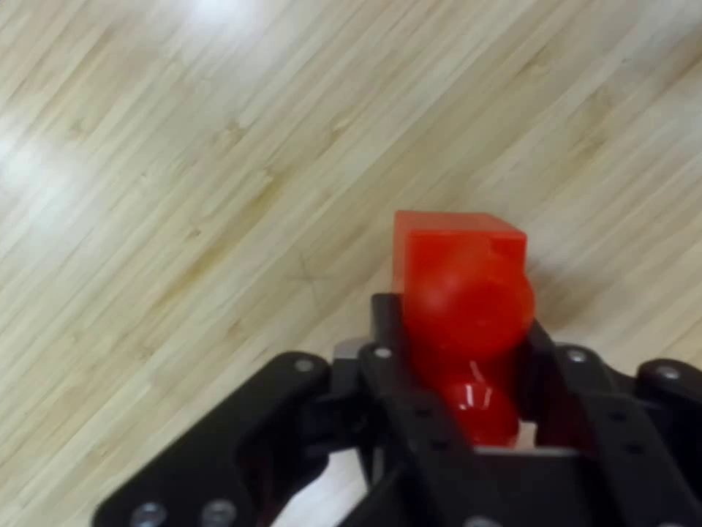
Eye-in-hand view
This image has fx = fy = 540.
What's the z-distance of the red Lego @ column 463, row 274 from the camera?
Its depth is about 13.4 cm.
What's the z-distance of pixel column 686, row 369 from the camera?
Its depth is about 11.9 cm.
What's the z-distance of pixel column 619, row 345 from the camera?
Its depth is about 18.9 cm.
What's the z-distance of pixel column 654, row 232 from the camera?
Its depth is about 18.2 cm.
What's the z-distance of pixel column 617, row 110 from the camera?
Its depth is about 17.8 cm.
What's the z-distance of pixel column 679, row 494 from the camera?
Its depth is about 7.6 cm.
